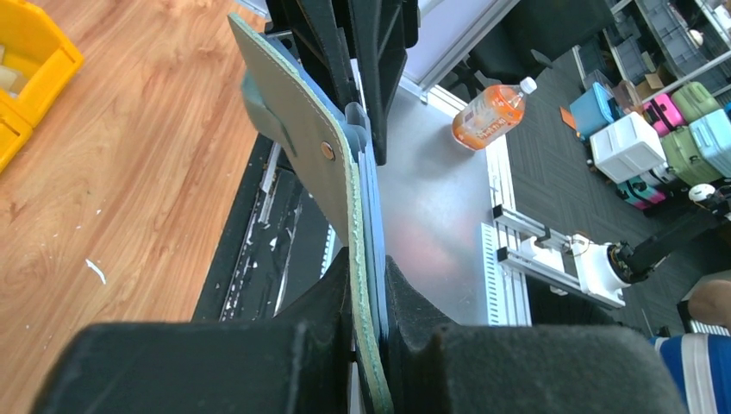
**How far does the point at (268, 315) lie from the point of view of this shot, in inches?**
19.1 in

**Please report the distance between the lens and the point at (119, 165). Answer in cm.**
46.1 cm

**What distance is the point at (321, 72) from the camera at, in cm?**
17.6 cm

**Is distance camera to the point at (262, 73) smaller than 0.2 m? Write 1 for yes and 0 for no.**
1

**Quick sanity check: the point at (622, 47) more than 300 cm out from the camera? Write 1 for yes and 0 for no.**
1

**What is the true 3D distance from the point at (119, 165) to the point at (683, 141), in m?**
4.328 m

